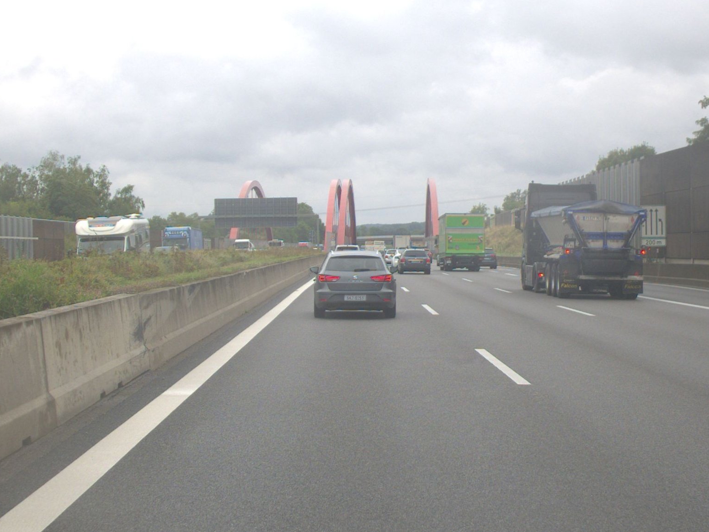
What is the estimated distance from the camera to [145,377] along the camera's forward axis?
1724 cm

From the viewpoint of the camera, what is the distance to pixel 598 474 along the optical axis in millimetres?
10728

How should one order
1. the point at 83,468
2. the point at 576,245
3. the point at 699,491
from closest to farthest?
the point at 699,491 → the point at 83,468 → the point at 576,245

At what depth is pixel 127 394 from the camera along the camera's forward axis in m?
15.8

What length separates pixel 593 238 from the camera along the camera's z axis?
45.6m

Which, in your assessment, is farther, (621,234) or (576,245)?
(576,245)

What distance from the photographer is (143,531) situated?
844 cm

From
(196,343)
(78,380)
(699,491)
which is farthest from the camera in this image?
(196,343)

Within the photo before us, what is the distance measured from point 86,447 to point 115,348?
4.00 metres

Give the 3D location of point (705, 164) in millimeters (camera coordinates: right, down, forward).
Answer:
(16212, -4646, 72933)

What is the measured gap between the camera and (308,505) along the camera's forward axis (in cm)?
934

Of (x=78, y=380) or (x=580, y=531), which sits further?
(x=78, y=380)

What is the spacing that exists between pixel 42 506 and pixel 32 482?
41.0 inches

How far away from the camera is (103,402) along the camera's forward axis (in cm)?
1430

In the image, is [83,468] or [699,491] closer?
[699,491]

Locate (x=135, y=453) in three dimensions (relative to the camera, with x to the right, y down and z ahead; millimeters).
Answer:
(-1600, 1361, 11572)

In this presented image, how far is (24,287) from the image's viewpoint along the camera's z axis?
20.9m

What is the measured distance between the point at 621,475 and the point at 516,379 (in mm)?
7576

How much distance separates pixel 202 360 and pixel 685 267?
168ft

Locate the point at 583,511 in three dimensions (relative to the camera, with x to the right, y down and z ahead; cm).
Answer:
(133, 141, 916)

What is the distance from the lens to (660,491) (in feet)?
32.4

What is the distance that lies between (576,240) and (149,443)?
4036 centimetres

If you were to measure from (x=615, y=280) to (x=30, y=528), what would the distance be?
129 feet
